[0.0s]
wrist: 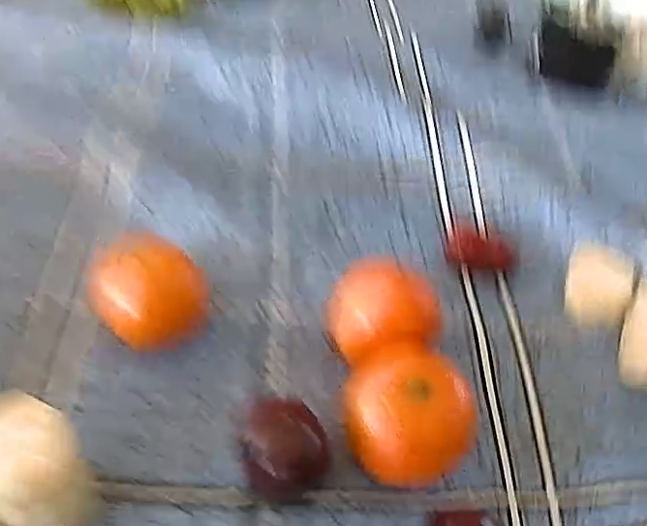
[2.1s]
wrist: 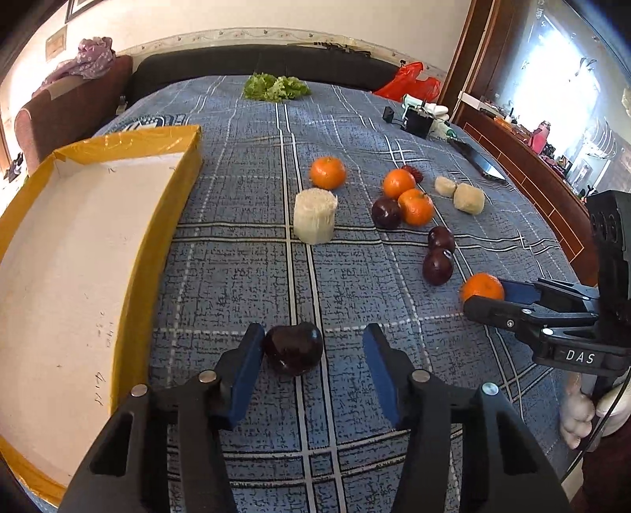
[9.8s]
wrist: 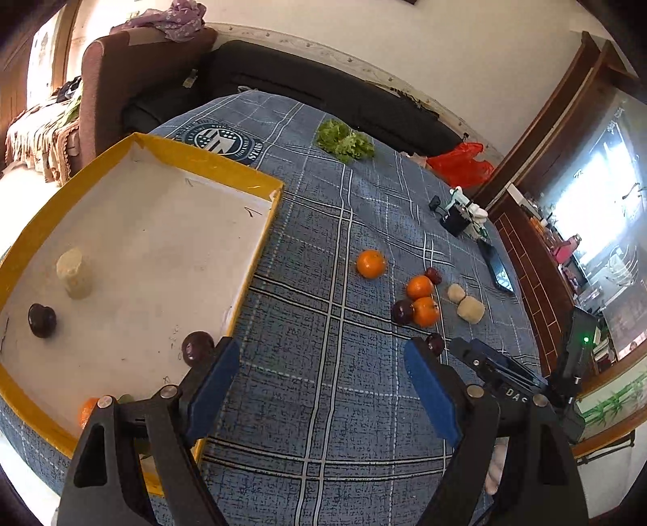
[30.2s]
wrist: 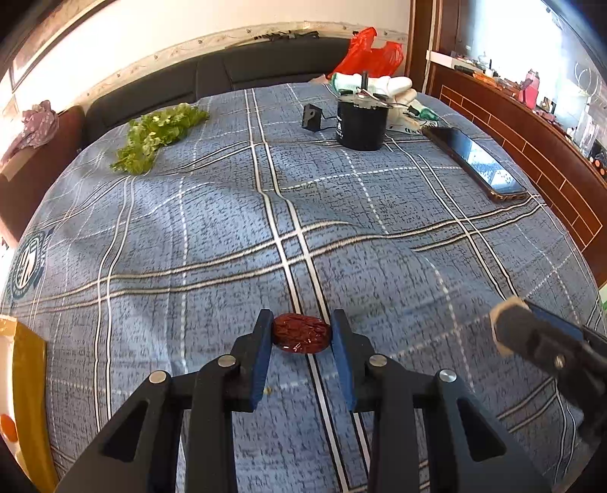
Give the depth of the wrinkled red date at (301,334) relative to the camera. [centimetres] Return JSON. {"result_cm": 10.7}
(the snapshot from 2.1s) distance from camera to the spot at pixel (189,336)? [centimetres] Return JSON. {"result_cm": 12.0}
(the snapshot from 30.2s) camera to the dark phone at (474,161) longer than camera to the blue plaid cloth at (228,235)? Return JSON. {"result": true}
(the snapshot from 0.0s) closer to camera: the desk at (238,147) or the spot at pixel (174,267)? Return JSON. {"result": "spot at pixel (174,267)"}
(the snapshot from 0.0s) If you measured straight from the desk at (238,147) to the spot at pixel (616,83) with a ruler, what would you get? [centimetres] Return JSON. {"result_cm": 29.5}
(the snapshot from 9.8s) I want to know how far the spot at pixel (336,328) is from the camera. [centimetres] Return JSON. {"result_cm": 24.0}
